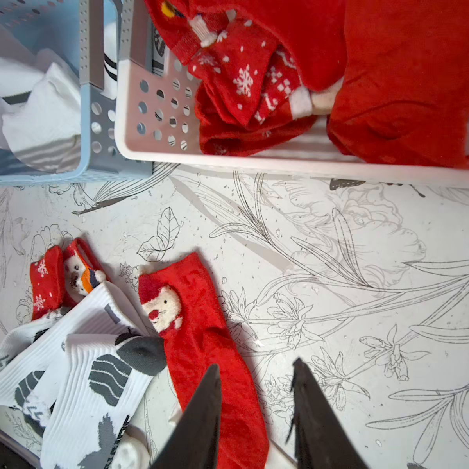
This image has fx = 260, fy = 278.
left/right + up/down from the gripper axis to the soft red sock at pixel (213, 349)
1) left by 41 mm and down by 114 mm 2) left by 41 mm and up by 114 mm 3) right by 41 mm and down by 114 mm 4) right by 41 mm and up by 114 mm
1) left by 41 mm and down by 114 mm
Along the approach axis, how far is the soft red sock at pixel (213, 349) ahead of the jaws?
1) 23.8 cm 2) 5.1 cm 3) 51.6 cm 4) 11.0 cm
4) 11.0 cm
